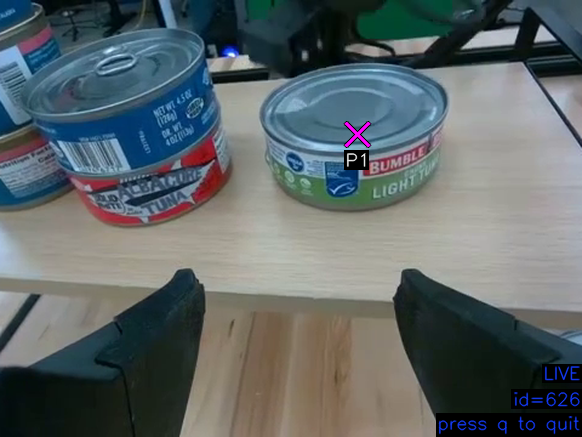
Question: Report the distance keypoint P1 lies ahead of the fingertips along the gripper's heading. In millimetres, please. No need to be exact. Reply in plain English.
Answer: Ignoring sideways offset, keypoint P1 is ahead of the fingertips along the approach axis by 71 mm.

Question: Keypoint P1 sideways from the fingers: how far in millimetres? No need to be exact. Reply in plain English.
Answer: The lateral shift required before the jaws line up with keypoint P1 is 30 mm to the right.

